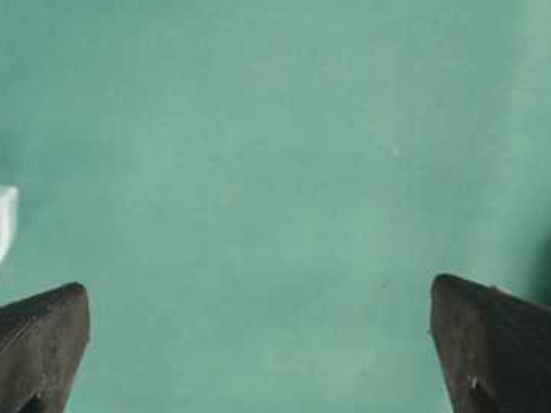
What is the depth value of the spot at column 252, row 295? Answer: Approximately 0.384 m.
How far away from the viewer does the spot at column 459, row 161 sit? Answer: Approximately 0.367 m.
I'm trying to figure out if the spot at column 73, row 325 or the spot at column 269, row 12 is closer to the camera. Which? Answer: The spot at column 73, row 325.
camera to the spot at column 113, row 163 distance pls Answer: Approximately 0.365 m.
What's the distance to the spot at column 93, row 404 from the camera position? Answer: Approximately 0.399 m.
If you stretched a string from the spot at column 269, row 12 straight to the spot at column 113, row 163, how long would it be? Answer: Approximately 0.079 m.
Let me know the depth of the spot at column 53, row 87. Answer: Approximately 0.356 m.
